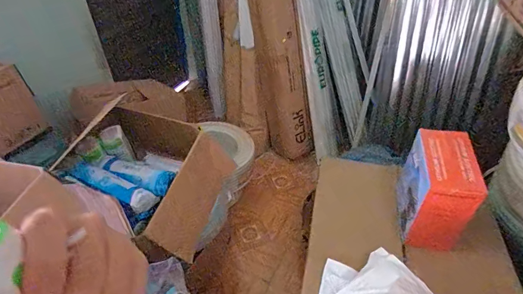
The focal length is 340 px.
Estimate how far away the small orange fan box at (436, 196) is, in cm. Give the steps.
Opposite edges: (441, 130), (441, 250)
True size ≈ 36.1 cm
Size in the image = 250 - 130 = 120 px
Depth = focal length · true size / size in the image = 340 · 36.1 / 120 = 102.3 cm
